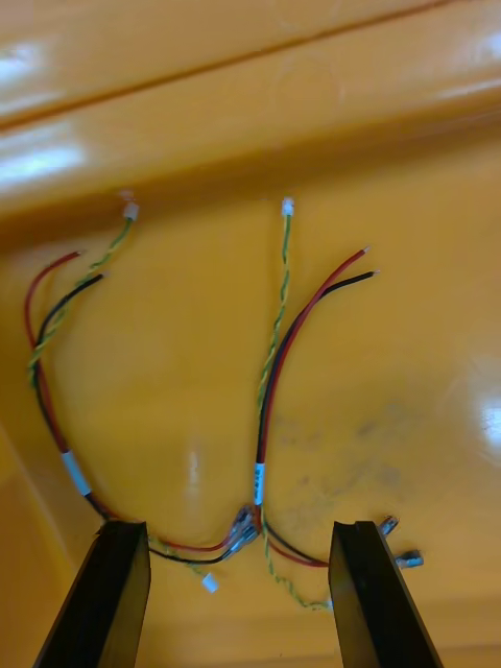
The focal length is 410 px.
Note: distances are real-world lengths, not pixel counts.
The spot at x=405, y=313 and the spot at x=262, y=515 are 113 mm apart.
From the viewpoint, the spot at x=262, y=515 is farther than the spot at x=405, y=313 by approximately 39 mm.
The distance between the lens and the spot at x=301, y=518 is 195 mm.
Measured from the camera, the farther of the spot at x=342, y=63 and the spot at x=367, y=384 is the spot at x=367, y=384.
The camera is separated from the spot at x=76, y=169 by 140 mm.
From the look of it, the spot at x=126, y=284 is 155 mm from the camera.
